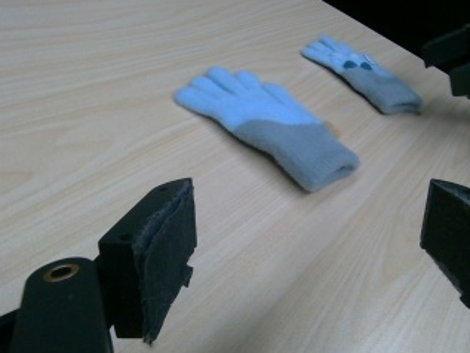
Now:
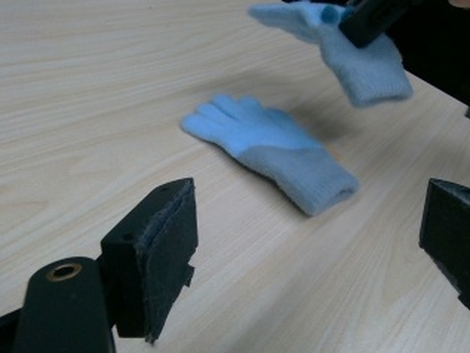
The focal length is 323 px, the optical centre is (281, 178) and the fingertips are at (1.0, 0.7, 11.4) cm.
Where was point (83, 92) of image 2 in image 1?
[71, 62]
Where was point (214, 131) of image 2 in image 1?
[209, 104]
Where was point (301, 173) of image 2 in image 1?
[300, 148]
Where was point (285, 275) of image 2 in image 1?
[282, 251]
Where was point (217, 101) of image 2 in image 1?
[213, 74]
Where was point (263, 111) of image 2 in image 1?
[261, 86]
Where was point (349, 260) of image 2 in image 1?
[348, 237]
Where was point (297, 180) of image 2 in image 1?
[296, 155]
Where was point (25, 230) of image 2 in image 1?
[8, 201]
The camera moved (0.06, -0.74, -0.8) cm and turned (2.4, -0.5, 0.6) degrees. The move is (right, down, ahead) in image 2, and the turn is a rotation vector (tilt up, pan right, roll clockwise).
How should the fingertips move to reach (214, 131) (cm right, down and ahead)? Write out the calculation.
Same point in image 1: (209, 104)
Lens distortion: small
Corrected for the turn = (209, 104) rotated by (-2.4, 0.5, -0.6) degrees = (212, 119)
Parallax in y = 119 - 131 = -12 px
Pixels from centre = 119 - 178 = -59 px
Depth = (focal length * move down - pixels from centre * move ahead) / parallax = (323 * (-0.74) - (-59) * (-0.8)) / (-12) = (-239.02 - 47.2) / (-12) = -286.22 / (-12) = 23.9 cm
Right of the camera = (x - centre x) * depth / focal length = (214 - 281) * 23.9 / 323 = -5.0 cm
Down from the camera = (y - centre y) * depth / focal length = (131 - 178) * 23.9 / 323 = -3.5 cm
From the fingertips = (right, down, depth) - fingertips = (-5.0, -3.5, 23.9) - (1.0, 0.7, 11.4) = (-6.0, -4.2, 12.5) cm
Would closing now pinch that exact spot? no
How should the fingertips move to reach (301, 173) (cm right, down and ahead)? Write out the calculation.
Same point in image 1: (300, 148)
Lens distortion: small
Corrected for the turn = (300, 148) rotated by (-2.4, 0.5, -0.6) degrees = (303, 161)
Parallax in y = 161 - 173 = -12 px
Pixels from centre = 161 - 178 = -17 px
Depth = (focal length * move down - pixels from centre * move ahead) / parallax = (323 * (-0.74) - (-17) * (-0.8)) / (-12) = (-239.02 - 13.6) / (-12) = -252.62 / (-12) = 21.1 cm
Right of the camera = (x - centre x) * depth / focal length = (301 - 281) * 21.1 / 323 = 1.3 cm
Down from the camera = (y - centre y) * depth / focal length = (173 - 178) * 21.1 / 323 = -0.3 cm
From the fingertips = (right, down, depth) - fingertips = (1.3, -0.3, 21.1) - (1.0, 0.7, 11.4) = (0.3, -1.0, 9.7) cm
Would closing now pinch that exact spot? no
